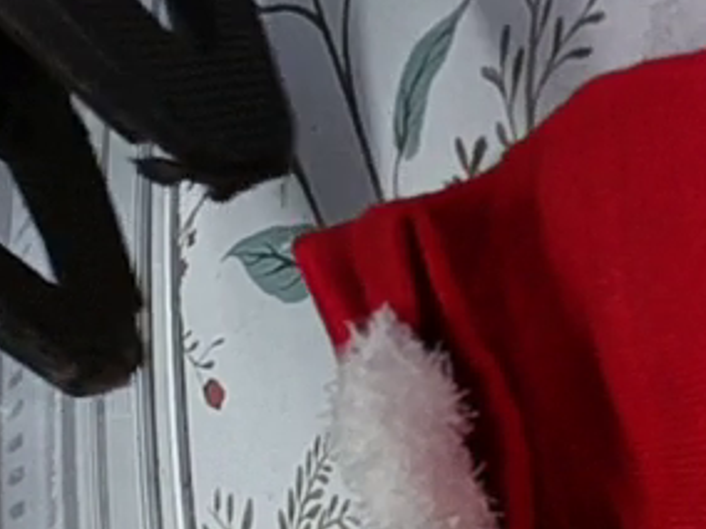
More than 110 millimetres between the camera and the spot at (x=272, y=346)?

Yep

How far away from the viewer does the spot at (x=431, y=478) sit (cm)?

8.6 centimetres

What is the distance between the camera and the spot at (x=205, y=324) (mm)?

179 millimetres

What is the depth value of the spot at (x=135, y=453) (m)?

0.196 metres

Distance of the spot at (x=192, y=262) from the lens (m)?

0.189 metres

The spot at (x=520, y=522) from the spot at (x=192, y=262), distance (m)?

0.119 metres

